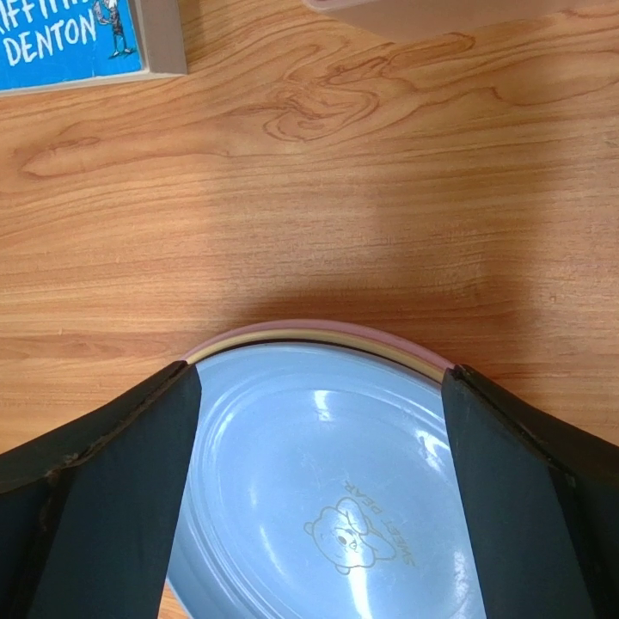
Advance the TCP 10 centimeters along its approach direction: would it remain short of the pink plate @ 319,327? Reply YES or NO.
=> NO
